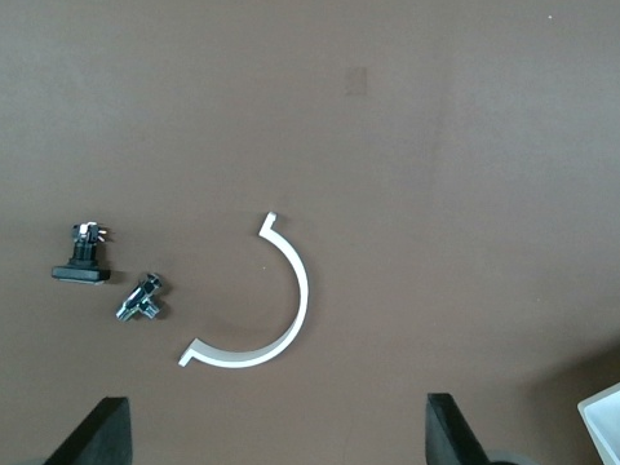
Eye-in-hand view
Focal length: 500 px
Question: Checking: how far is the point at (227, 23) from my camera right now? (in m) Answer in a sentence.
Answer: From the lens, the point at (227, 23) is about 0.512 m away.

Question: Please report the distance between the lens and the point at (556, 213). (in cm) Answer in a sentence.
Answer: The distance from the camera to the point at (556, 213) is 54.4 cm.

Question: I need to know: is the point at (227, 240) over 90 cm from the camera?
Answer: No.

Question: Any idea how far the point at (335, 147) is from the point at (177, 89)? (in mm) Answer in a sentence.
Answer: In the real scene, the point at (335, 147) and the point at (177, 89) are separated by 177 mm, point to point.

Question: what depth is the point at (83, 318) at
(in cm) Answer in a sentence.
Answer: The point at (83, 318) lies at roughly 56.1 cm from the camera.

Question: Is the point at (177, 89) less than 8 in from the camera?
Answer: No.

